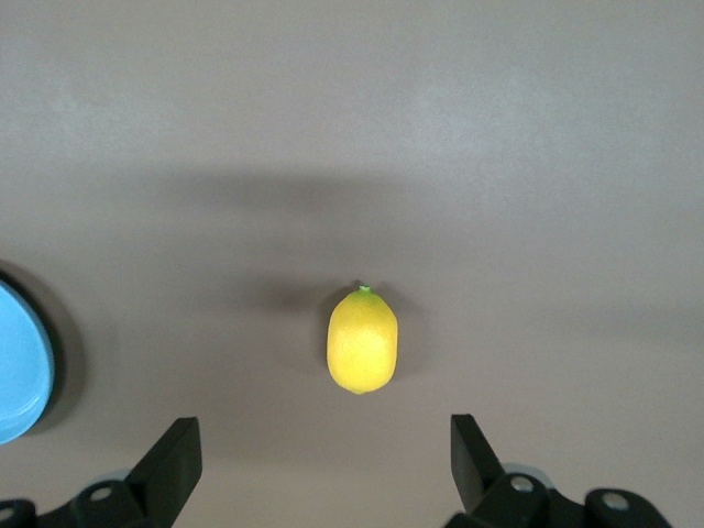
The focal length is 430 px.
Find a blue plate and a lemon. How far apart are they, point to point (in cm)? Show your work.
Blue plate: pixel (25, 345), depth ≈ 41.4 cm
Lemon: pixel (363, 330), depth ≈ 33.4 cm
Offset across the image ≈ 33.1 cm
Depth offset = 41.4 - 33.4 = 8.0 cm
Total distance = √(offset across the image² + depth offset²) = √(33.1² + 8.0²) = 34.1 cm
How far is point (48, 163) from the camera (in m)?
0.38
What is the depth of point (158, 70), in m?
0.35
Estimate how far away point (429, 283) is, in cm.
37.7
